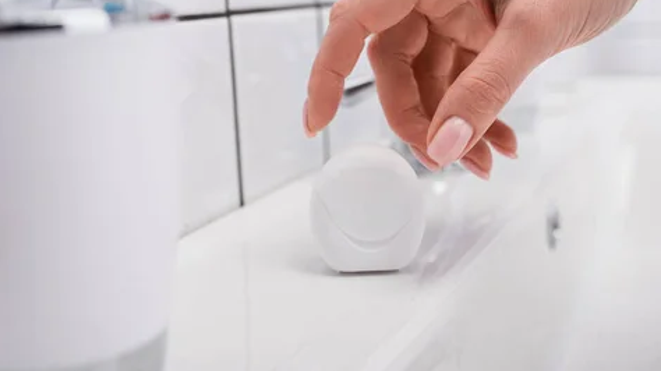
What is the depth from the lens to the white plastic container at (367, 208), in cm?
38.1
